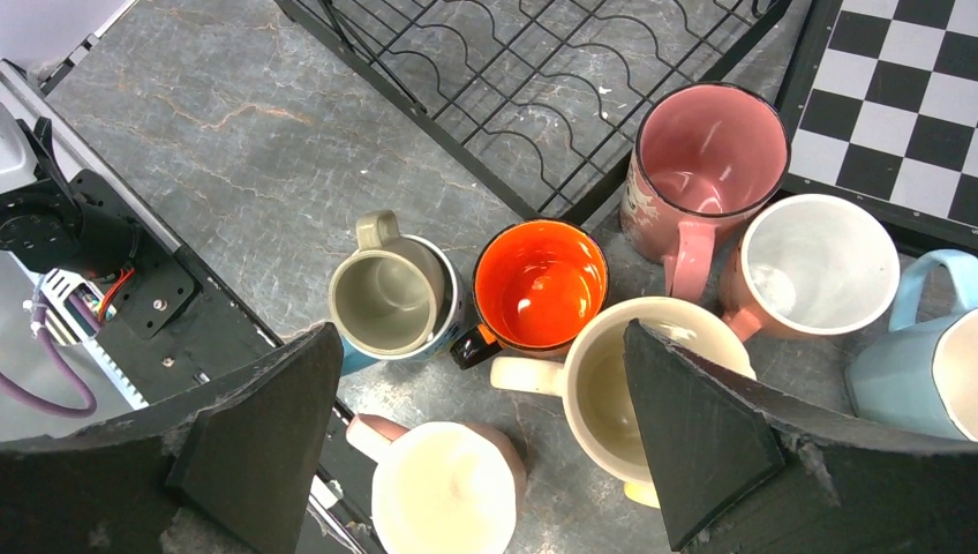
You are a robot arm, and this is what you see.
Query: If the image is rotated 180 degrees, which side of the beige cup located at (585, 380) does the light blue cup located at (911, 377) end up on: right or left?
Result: left
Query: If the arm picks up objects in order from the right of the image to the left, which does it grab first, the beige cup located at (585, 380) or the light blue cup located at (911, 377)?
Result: the light blue cup
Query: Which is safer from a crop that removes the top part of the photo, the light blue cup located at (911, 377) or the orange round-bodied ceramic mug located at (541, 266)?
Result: the light blue cup
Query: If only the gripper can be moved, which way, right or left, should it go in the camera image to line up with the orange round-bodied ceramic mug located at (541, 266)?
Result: right
